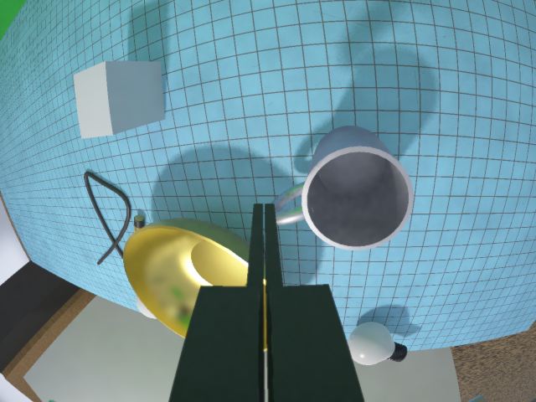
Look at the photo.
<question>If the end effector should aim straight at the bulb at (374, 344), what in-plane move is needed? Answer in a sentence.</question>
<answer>For a straight-on approach to the bulb at (374, 344), shift the end effector 12.6 centimetres to the right and 18.5 centimetres down.</answer>
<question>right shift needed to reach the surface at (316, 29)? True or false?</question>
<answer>True.</answer>
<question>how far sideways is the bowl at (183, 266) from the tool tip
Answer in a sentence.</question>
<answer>Taken left-right from the claw, the bowl at (183, 266) is located 10.7 centimetres to the left.</answer>
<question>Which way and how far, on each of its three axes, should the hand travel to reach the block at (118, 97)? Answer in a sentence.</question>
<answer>The three-part move needed to put the fingertips on the block at (118, 97) is 11.8 centimetres to the left, 7.3 centimetres up and 7.3 centimetres forward.</answer>
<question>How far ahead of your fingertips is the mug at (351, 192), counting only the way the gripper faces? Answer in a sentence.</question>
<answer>The approach depth from the fingertips to the mug at (351, 192) is about 8.5 centimetres.</answer>
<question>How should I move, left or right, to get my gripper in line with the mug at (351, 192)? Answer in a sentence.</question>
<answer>Relative to my fingers, the mug at (351, 192) is on my right.</answer>
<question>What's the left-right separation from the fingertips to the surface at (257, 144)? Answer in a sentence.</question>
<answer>The left/right displacement of the surface at (257, 144) relative to the tool tip is 0.6 centimetres to the left.</answer>
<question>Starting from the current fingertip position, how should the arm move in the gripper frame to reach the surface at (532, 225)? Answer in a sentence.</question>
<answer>The three-part move needed to put the fingertips on the surface at (532, 225) is 30.8 centimetres to the right, 3.3 centimetres down and 2.5 centimetres forward.</answer>
